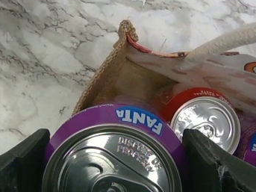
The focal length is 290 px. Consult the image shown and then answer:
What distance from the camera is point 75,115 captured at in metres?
0.12

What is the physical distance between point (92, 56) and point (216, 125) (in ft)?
0.54

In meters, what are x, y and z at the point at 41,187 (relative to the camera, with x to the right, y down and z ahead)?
(-0.032, 0.034, 0.109)

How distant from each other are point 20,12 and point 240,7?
0.24 meters

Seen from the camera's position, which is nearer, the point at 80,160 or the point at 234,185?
the point at 234,185

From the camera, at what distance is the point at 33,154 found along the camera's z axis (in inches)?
4.43

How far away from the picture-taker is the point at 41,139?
0.412 ft

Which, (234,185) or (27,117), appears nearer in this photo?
(234,185)

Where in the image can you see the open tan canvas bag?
(109, 77)

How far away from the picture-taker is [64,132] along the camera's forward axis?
0.377 feet

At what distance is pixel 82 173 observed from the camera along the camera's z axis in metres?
0.11

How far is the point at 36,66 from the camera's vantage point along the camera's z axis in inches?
12.70

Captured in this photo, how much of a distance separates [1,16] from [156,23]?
16.8 cm

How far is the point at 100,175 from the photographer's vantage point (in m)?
0.11

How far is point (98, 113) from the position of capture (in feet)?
0.38

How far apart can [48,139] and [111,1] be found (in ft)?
0.73

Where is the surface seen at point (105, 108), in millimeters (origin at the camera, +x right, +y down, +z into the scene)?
(-9, 5, 118)

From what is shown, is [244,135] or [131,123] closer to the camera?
[131,123]
